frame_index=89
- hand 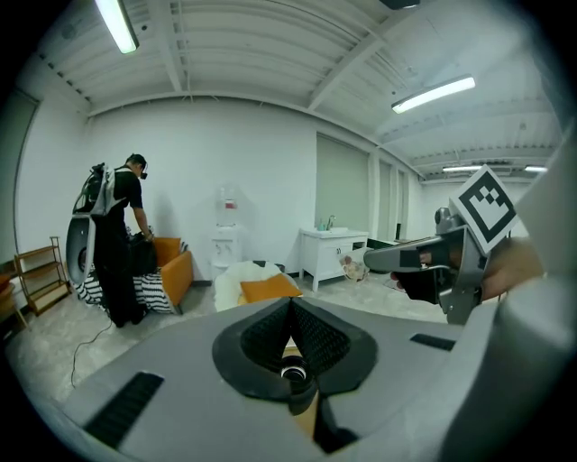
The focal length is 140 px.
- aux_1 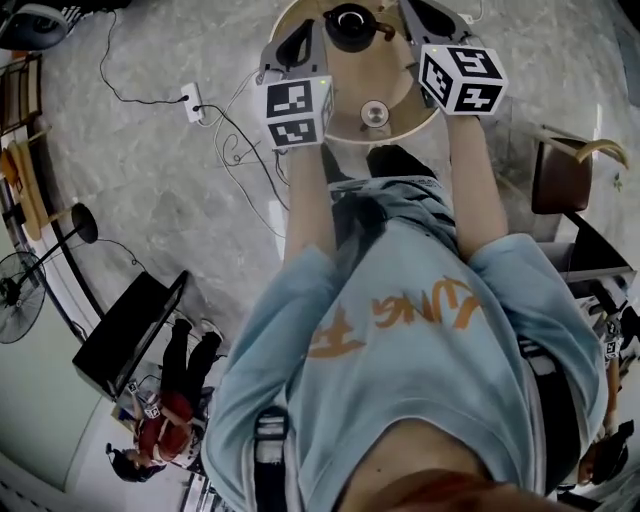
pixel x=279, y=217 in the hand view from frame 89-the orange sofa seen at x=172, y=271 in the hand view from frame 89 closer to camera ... orange sofa seen at x=172, y=271 in the hand view from frame 89
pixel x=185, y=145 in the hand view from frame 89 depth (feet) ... 4
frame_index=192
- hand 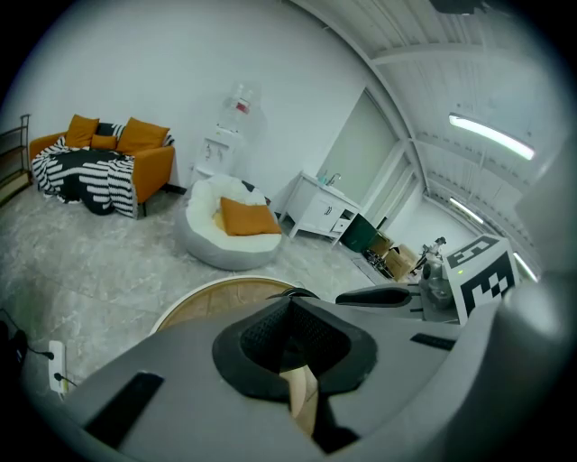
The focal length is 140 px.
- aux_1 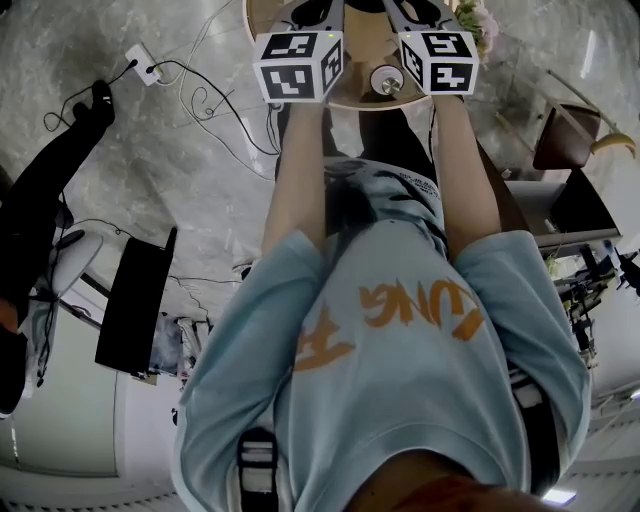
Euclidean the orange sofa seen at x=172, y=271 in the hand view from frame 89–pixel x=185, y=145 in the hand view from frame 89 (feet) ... 5
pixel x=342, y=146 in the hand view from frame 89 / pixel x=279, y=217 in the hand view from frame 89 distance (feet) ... 7
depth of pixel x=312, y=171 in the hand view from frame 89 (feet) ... 7
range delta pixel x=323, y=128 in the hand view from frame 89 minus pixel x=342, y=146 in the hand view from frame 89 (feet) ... -1
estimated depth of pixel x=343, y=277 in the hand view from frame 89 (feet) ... 7
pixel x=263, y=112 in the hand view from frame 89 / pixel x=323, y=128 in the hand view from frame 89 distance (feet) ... 4
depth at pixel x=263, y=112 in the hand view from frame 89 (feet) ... 6
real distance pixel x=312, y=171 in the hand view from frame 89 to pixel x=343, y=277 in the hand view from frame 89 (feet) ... 6
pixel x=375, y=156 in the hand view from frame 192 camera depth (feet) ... 7
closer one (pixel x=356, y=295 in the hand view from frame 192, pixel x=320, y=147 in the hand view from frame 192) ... pixel x=356, y=295 in the hand view from frame 192
